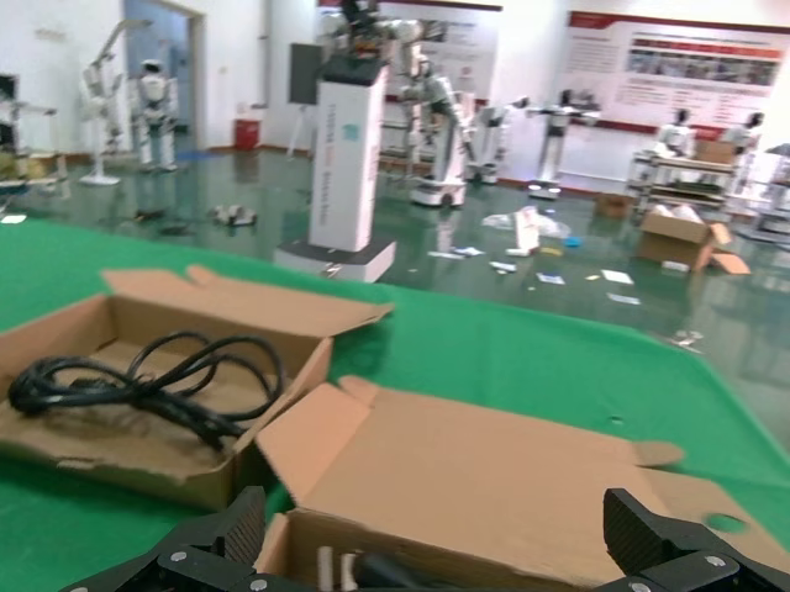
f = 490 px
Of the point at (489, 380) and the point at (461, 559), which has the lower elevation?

point at (489, 380)

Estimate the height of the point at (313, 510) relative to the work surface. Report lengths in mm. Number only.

53

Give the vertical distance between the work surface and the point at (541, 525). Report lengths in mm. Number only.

41

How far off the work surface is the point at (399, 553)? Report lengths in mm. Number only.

45

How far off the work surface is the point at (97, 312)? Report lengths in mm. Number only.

38

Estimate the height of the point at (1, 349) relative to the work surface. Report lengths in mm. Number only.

44

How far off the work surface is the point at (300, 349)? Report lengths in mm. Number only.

33

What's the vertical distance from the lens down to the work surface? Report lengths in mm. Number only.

264

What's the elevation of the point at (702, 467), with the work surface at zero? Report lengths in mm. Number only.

0

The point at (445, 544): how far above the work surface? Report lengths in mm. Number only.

51

